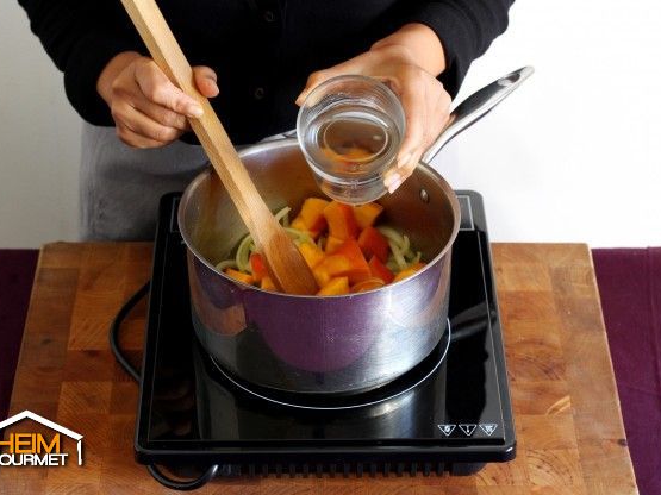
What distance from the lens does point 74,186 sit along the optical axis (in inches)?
75.7

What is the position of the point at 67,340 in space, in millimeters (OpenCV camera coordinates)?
(-270, 96, 1097)

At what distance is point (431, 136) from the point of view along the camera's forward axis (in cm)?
99

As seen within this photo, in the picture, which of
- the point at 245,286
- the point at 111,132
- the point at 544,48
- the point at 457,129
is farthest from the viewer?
the point at 544,48

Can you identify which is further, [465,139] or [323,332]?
[465,139]

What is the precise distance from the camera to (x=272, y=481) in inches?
38.7

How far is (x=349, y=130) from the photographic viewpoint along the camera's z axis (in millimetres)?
950

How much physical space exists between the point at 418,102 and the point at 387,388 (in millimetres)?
260

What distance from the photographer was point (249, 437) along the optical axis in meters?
0.94

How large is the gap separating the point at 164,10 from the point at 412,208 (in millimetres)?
343

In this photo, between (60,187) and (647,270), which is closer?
(647,270)

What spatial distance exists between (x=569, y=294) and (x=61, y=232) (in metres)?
1.10

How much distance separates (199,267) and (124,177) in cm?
45

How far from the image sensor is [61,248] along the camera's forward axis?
3.88ft

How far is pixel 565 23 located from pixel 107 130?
0.87 m

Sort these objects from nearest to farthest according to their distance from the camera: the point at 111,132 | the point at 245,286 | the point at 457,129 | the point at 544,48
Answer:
the point at 245,286 → the point at 457,129 → the point at 111,132 → the point at 544,48

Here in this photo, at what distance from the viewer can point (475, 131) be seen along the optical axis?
1910mm

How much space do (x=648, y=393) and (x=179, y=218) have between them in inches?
26.8

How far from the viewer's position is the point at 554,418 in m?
1.02

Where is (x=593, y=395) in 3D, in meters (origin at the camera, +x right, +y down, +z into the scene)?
(0.26, 0.14, 1.05)

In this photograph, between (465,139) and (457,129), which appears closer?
(457,129)

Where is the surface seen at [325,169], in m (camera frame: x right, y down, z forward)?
(0.00, -0.07, 0.90)

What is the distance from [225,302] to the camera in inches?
35.3
